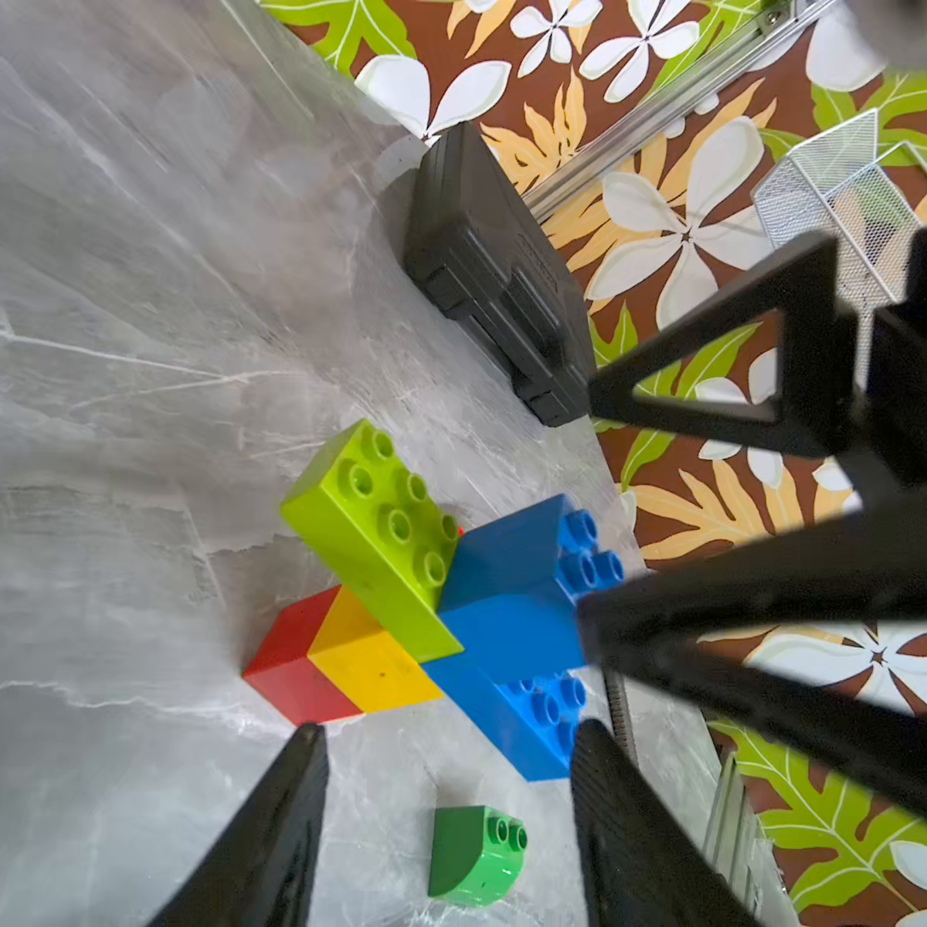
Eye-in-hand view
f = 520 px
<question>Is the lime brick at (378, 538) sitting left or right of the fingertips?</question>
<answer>That's left.</answer>
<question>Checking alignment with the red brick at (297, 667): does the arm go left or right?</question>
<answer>I'm going with left.</answer>
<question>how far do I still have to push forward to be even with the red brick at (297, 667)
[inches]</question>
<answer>It's 2.7 inches.</answer>
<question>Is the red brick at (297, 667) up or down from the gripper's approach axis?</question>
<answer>Move down.</answer>
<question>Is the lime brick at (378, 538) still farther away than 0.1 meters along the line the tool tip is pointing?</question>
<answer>no</answer>
